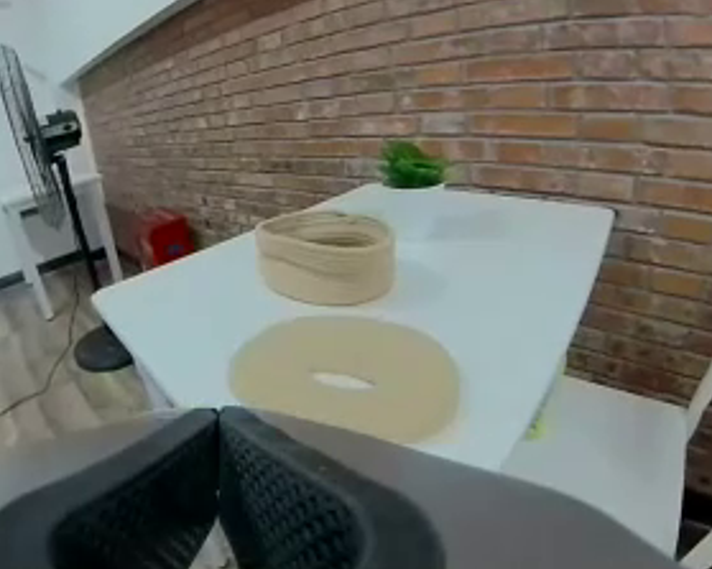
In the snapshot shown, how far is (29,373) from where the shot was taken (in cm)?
140.4

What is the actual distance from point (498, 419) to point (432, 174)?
0.42 meters

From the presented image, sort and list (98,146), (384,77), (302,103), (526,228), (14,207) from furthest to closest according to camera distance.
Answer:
(98,146) > (14,207) > (302,103) > (384,77) > (526,228)

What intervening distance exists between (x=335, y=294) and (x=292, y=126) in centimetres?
87.1

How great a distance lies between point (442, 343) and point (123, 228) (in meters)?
2.69

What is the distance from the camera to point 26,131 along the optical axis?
100.1cm

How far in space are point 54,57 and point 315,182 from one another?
7.904 feet

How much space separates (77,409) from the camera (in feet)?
4.14

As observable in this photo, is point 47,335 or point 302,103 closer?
point 302,103

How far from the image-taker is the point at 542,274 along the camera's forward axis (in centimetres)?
57.6

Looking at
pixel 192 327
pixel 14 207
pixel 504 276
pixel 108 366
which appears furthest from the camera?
pixel 14 207

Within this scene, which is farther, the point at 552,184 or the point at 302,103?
the point at 302,103

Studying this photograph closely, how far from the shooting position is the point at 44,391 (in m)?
1.32

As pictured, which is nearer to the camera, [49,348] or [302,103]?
[302,103]

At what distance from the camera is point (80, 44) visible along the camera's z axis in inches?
62.19

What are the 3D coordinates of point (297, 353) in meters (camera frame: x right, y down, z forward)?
(-0.061, 0.076, 0.424)

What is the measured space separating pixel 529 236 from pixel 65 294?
8.632 feet

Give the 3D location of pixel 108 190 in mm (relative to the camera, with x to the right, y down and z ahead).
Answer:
(-1800, -677, 2385)

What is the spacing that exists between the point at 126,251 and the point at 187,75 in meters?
1.74

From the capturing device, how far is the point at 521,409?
36.2 cm

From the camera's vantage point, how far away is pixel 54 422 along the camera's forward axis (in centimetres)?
118.6

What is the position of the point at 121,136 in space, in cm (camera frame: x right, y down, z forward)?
(-141.5, -91.3, 195.9)

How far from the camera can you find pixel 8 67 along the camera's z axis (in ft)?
2.81
